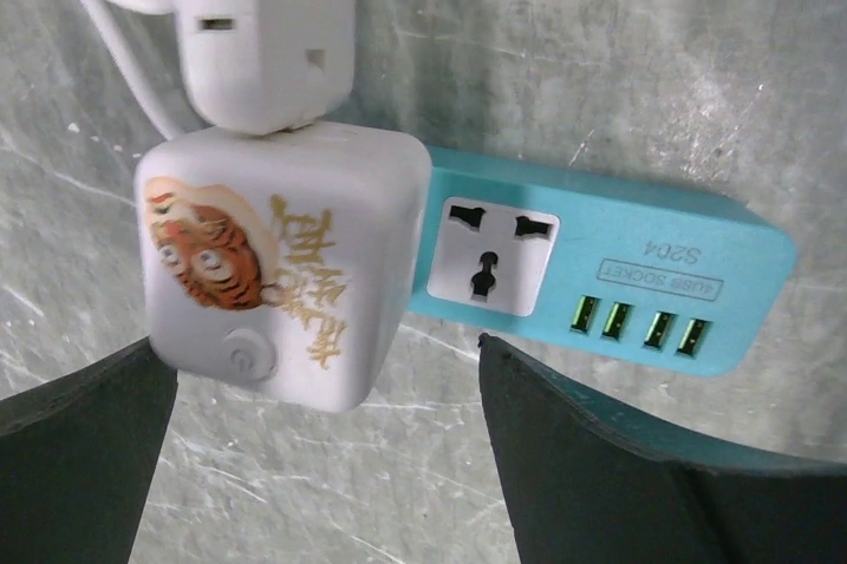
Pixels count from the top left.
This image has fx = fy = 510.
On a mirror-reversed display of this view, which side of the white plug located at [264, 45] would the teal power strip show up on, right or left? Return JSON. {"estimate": "left"}
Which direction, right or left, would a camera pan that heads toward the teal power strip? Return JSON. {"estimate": "right"}
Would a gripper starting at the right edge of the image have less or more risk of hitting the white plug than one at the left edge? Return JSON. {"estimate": "less"}
